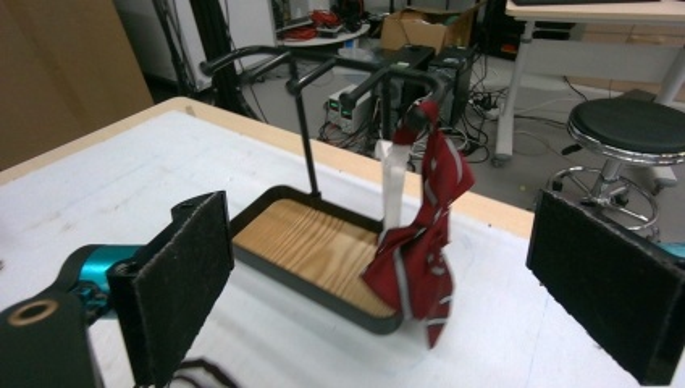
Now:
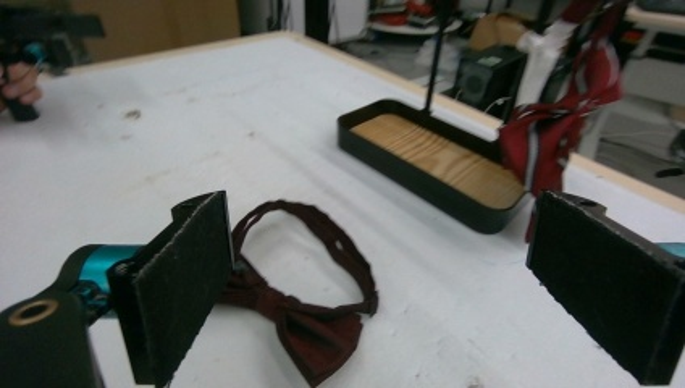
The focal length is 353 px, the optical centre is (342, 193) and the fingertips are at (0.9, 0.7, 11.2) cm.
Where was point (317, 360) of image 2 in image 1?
out of view
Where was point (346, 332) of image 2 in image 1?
out of view
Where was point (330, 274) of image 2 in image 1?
out of view
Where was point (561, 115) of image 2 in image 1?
[421, 233]
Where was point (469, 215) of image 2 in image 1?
[364, 319]
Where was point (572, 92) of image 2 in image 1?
[426, 204]
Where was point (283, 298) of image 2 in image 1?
out of view
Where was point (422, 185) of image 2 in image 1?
[314, 294]
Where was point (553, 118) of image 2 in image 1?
[414, 239]
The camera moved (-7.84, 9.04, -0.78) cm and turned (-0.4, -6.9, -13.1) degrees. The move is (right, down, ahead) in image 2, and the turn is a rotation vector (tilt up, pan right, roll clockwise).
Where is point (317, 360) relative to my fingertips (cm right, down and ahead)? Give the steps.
Match in image 1: out of view, so can't triangulate
Depth by eye ≈ 19.1 cm
Right of the camera = (x - centre x) * depth / focal length = (317 - 342) * 19.1 / 353 = -1.4 cm
Down from the camera = (y - centre y) * depth / focal length = (360 - 193) * 19.1 / 353 = 9.0 cm
Offset = (right, down, depth) - fingertips = (-1.4, 9.0, 19.1) - (0.9, 0.7, 11.2) = (-2.3, 8.3, 7.9) cm
Is that point where the fingertips would close? no
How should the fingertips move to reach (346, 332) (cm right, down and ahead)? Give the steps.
Match in image 1: out of view, so can't triangulate
Depth by eye ≈ 21.0 cm
Right of the camera = (x - centre x) * depth / focal length = (346 - 342) * 21.0 / 353 = 0.2 cm
Down from the camera = (y - centre y) * depth / focal length = (332 - 193) * 21.0 / 353 = 8.3 cm
Offset = (right, down, depth) - fingertips = (0.2, 8.3, 21.0) - (0.9, 0.7, 11.2) = (-0.7, 7.6, 9.8) cm
Is that point where the fingertips would close? no
